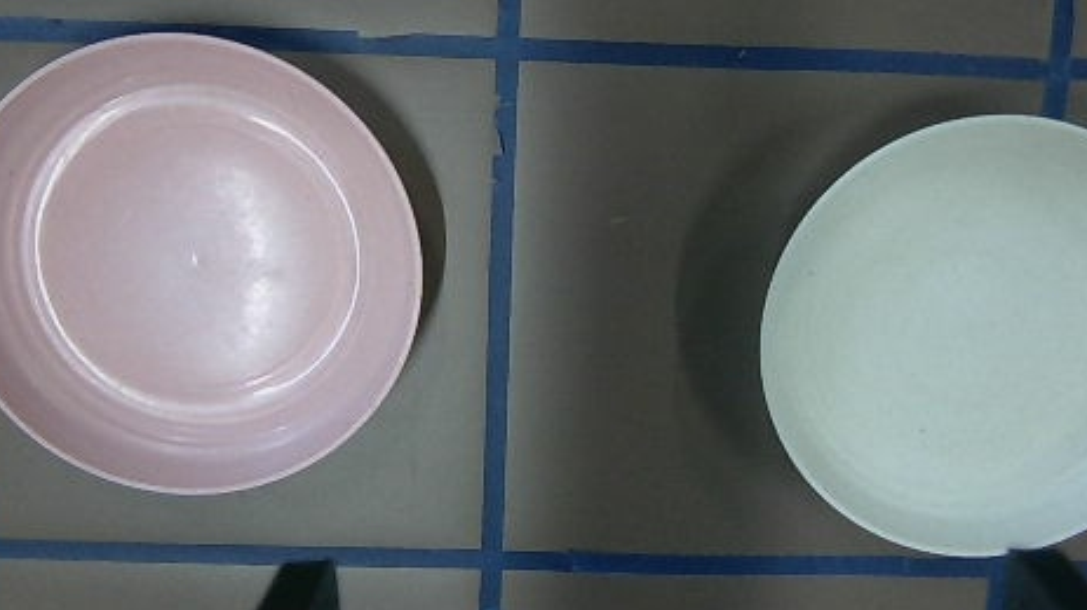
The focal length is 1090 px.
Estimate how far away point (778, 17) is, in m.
0.475
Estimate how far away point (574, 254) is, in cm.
49.1
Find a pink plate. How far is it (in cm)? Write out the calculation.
Position in the image: (184, 249)
Opposite edges: (10, 95), (349, 433)
Size in pixels = √((349 - 10)² + (433 - 95)²) = 479 px
Actual size ≈ 20.2 cm
Depth = focal length · actual size / size in pixels = 1090 · 20.2 / 479 = 46.0 cm
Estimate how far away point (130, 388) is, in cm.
49.1
